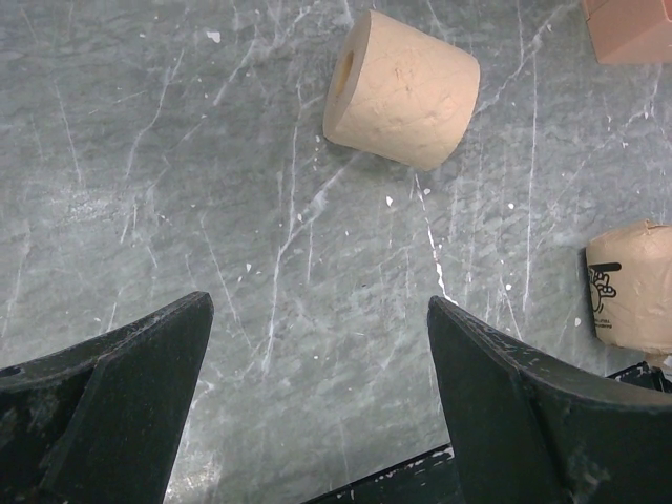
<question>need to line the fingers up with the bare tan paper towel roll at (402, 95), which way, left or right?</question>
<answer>Right.</answer>
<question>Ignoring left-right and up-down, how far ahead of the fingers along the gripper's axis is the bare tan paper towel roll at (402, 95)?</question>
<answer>23.4 cm.</answer>
